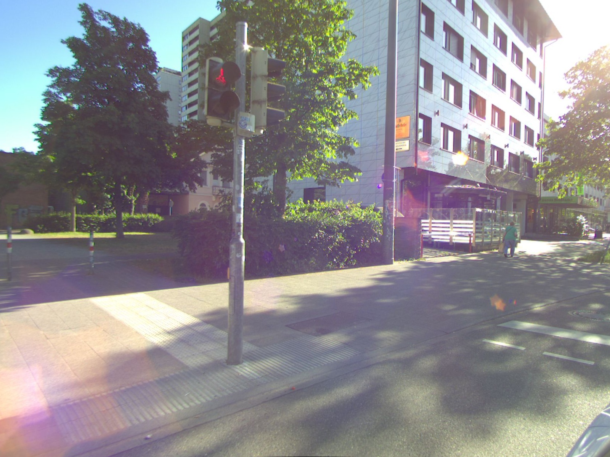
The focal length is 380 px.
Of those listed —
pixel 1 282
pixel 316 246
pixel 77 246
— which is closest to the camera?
pixel 1 282

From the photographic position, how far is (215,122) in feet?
12.5

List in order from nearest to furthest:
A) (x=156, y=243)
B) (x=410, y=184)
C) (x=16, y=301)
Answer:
(x=16, y=301) < (x=156, y=243) < (x=410, y=184)

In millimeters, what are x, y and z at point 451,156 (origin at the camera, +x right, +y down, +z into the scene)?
(9281, -4380, 23877)

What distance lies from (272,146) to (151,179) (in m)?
9.01

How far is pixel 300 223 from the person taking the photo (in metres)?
10.3

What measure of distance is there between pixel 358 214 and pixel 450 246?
8459 mm

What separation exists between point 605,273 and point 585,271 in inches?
19.2

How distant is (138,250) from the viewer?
12.9 m

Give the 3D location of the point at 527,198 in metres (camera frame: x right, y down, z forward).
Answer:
(23.05, -3.00, 39.02)

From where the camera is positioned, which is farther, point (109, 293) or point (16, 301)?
point (109, 293)

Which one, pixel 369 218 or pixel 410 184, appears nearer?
pixel 369 218

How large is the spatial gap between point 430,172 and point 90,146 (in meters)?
19.3

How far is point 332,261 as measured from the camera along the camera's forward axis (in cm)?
1143

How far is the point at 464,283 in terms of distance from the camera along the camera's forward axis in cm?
911

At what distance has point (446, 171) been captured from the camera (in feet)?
77.0

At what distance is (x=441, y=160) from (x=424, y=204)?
3.05 meters

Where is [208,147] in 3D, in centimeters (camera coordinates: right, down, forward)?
(-277, -225, 1088)

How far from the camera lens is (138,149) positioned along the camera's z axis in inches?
704

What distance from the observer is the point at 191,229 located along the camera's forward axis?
30.7ft

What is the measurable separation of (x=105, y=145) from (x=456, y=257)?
49.9 ft

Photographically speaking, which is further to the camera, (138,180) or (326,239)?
(138,180)

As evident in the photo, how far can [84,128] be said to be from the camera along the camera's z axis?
52.5 ft
